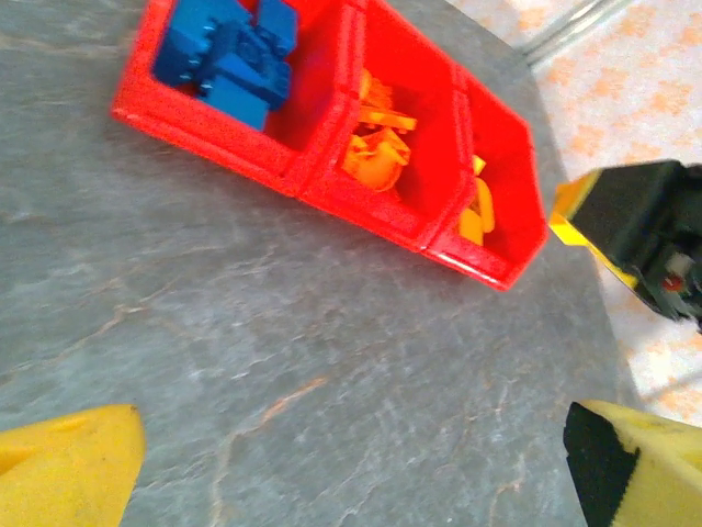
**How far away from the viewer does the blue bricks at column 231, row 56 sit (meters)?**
roughly 0.270m

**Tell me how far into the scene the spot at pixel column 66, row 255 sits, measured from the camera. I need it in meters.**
roughly 0.222m

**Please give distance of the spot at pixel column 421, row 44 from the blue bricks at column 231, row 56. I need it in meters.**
roughly 0.182m

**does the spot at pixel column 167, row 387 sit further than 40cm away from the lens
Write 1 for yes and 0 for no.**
0

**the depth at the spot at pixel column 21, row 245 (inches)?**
roughly 8.3in

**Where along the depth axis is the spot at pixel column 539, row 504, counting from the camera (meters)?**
roughly 0.398m

